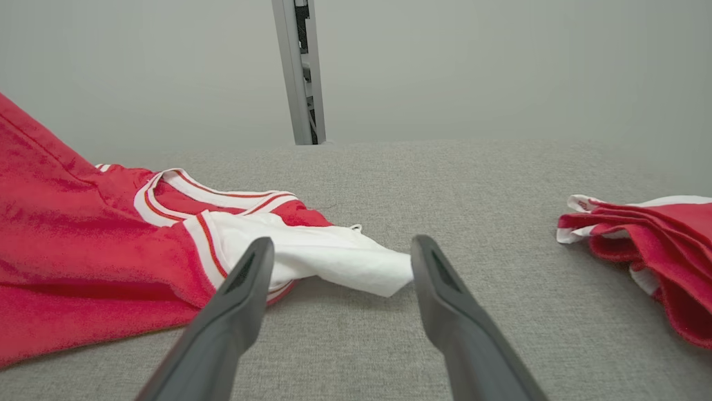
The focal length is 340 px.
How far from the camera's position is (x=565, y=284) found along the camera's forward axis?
220 mm

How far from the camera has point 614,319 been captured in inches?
7.88

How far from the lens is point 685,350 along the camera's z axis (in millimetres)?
182

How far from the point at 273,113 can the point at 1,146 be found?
0.49 m

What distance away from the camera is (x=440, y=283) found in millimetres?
87

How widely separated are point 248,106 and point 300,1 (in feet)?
0.69

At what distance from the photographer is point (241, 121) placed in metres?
0.66

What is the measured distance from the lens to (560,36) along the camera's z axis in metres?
0.59

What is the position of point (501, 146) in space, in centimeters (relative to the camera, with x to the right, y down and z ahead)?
(16.7, -6.2, 40.2)

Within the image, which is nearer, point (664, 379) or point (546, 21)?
point (664, 379)

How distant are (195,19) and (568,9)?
626mm

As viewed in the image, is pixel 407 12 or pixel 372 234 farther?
pixel 407 12

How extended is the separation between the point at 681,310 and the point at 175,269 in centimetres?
27.0

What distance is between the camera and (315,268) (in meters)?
0.19

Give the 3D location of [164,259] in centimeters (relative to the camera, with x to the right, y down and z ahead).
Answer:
(-11.2, 3.5, 19.4)

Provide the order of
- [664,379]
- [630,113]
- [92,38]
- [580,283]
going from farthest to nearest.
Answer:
[630,113] > [92,38] > [580,283] > [664,379]

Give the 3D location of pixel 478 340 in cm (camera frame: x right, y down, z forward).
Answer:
(2.5, 2.8, 7.2)

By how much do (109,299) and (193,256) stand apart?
0.185 feet

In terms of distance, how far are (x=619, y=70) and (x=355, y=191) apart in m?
0.60

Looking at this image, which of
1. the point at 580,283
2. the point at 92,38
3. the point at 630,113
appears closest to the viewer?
the point at 580,283

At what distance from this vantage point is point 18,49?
22.26 inches

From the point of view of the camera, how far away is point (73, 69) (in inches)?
23.33

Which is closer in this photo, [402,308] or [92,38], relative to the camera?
[402,308]
